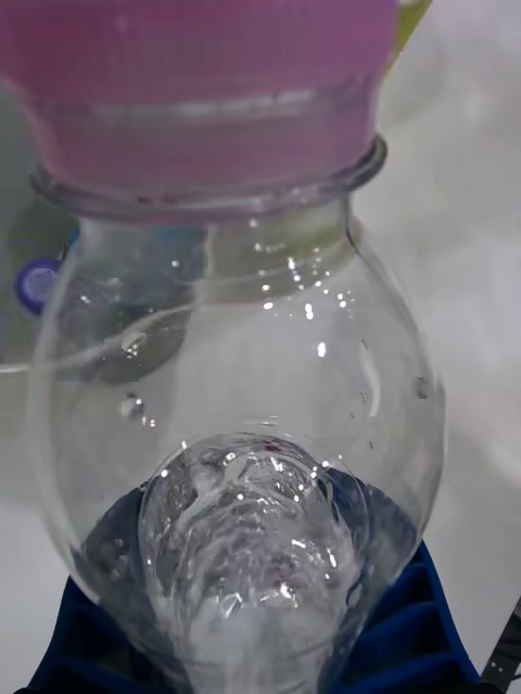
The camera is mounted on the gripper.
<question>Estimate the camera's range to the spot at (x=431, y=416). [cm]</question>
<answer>45.0 centimetres</answer>
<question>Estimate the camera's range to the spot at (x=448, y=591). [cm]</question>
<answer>41.2 centimetres</answer>
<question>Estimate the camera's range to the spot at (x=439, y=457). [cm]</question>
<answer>44.2 centimetres</answer>
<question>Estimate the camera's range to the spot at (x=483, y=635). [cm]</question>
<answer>40.9 centimetres</answer>
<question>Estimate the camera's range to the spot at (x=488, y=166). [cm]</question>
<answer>52.6 centimetres</answer>
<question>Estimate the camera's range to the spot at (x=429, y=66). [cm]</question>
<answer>54.4 centimetres</answer>
